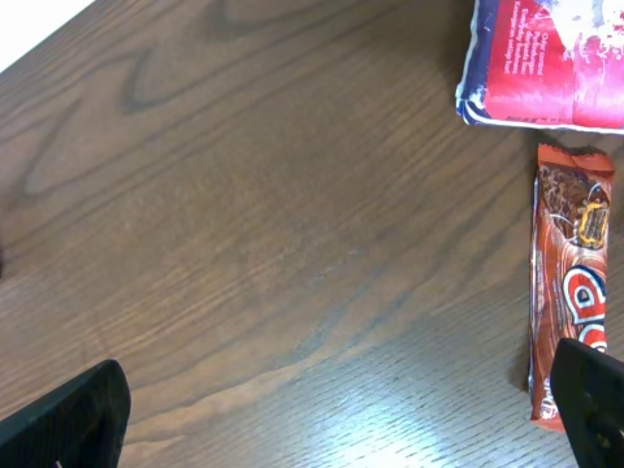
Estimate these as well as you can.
**Question:** For the spot at <434, 37> and the spot at <199, 186>, which is farther from the camera?
**Answer:** spot at <199, 186>

**Question:** I need the depth offset of the spot at <103, 112> relative to the spot at <359, 25>, please. (in m) Number only.
**Answer:** 0.051

**Question:** i need the depth for the spot at <581, 242>
(in m) Number only.
**Answer:** 0.251

**Question:** Let me know the depth of the spot at <151, 176>. (in m) Number only.
**Answer:** 0.343

**Question:** how far away is the spot at <216, 248> from the camera in this shot
(in m) Number only.
**Answer:** 0.329

**Question:** Let me check the distance from the spot at <581, 242> to the spot at <199, 186>. (in m) Number only.
**Answer:** 0.269

